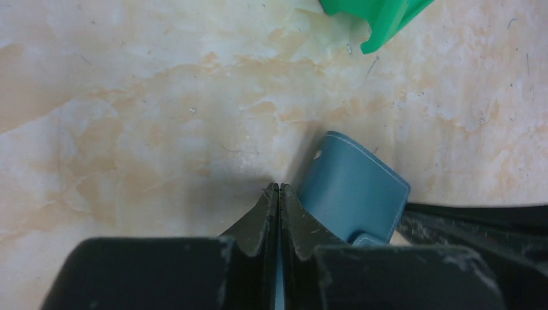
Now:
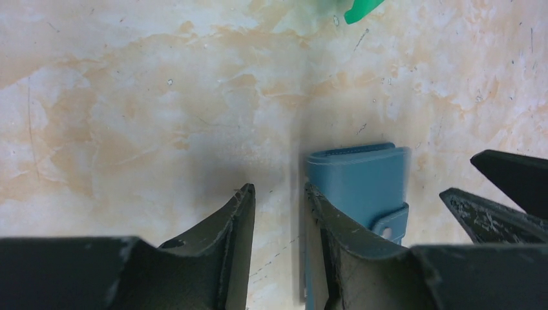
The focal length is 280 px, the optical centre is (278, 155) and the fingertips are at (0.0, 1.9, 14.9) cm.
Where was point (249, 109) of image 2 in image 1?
[268, 135]
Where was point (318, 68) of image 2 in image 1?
[332, 94]
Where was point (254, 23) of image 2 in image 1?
[273, 53]
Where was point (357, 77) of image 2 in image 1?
[368, 103]
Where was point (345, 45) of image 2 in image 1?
[357, 72]
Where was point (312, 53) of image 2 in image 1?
[326, 80]
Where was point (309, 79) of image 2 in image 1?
[324, 105]
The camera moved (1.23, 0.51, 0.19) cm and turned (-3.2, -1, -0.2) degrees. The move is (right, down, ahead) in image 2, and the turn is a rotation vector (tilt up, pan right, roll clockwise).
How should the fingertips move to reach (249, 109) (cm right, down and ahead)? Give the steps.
Match in image 1: (268, 135)
Lens distortion: small
Corrected for the turn = (268, 135) rotated by (3.2, 1, 0.2) degrees = (273, 119)
Shift in x = 273 - 249 = 24 px
Pixels from centre = 273 - 278 = -5 px
Depth = (focal length · move right - pixels from centre · move ahead) / shift = (280 · 1.23 - (-5) · 0.19) / 24 = (344.4 - (-0.95)) / 24 = 345.35 / 24 = 14.4 cm
Right of the camera = (x - centre x) · depth / focal length = (249 - 278) · 14.4 / 280 = -1.5 cm
Down from the camera = (y - centre y) · depth / focal length = (109 - 155) · 14.4 / 280 = -2.4 cm
From the fingertips = (right, down, depth) - fingertips = (-1.5, -2.4, 14.4) - (0.0, 1.9, 14.9) = (-1.5, -4.3, -0.5) cm
Between the fingers? no
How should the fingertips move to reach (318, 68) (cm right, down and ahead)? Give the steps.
Match in image 1: (332, 94)
Lens distortion: small
Corrected for the turn = (332, 94) rotated by (3.2, 1, 0.2) degrees = (338, 77)
Shift in x = 338 - 318 = 20 px
Pixels from centre = 338 - 278 = 60 px
Depth = (focal length · move right - pixels from centre · move ahead) / shift = (280 · 1.23 - 60 · 0.19) / 20 = (344.4 - 11.4) / 20 = 333 / 20 = 16.6 cm
Right of the camera = (x - centre x) · depth / focal length = (318 - 278) · 16.6 / 280 = 2.4 cm
Down from the camera = (y - centre y) · depth / focal length = (68 - 155) · 16.6 / 280 = -5.2 cm
From the fingertips = (right, down, depth) - fingertips = (2.4, -5.2, 16.6) - (0.0, 1.9, 14.9) = (2.4, -7.1, 1.7) cm
Between the fingers? no
